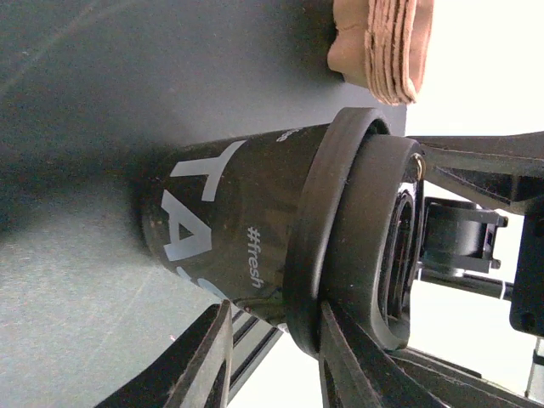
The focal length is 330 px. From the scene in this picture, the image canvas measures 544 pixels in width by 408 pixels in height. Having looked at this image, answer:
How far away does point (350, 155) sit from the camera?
90 millimetres

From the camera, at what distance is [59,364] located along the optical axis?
0.415ft

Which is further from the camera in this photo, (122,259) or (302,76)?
(302,76)

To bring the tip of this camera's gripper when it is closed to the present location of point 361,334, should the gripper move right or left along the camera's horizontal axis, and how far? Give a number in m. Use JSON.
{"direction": "right", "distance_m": 0.019}

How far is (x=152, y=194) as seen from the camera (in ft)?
0.458

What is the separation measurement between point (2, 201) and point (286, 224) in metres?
0.090

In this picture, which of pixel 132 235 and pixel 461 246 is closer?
pixel 132 235

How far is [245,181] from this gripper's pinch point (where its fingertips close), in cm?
4.3

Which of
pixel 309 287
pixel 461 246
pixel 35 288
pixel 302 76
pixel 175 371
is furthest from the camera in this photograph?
pixel 461 246

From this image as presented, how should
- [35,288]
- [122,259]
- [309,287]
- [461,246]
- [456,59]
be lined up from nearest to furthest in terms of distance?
1. [309,287]
2. [35,288]
3. [122,259]
4. [461,246]
5. [456,59]

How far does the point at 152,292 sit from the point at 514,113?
68.4cm

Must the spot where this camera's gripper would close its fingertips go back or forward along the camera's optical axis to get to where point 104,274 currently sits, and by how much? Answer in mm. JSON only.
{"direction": "forward", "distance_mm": 42}

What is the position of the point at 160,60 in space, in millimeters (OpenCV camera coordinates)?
(-50, -65, 147)

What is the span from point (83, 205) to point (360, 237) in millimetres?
104

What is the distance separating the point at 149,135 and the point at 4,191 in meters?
0.059

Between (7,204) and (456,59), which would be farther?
(456,59)

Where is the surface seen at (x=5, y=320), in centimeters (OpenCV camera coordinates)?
(-8.9, 3.8, 10.9)

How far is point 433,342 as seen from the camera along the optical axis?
838 millimetres

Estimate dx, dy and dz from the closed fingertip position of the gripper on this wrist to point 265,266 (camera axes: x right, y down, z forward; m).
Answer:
(-0.003, -0.016, 0.002)

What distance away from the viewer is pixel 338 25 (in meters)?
0.289

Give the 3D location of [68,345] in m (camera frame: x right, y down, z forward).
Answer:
(-0.080, 0.054, 0.129)

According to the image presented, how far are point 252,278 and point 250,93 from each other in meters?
0.138

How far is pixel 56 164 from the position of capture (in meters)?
0.116

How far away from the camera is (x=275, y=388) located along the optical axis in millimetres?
291

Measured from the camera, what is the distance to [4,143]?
0.336ft

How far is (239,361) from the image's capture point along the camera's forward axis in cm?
23.6

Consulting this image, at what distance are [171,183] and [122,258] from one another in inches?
1.69
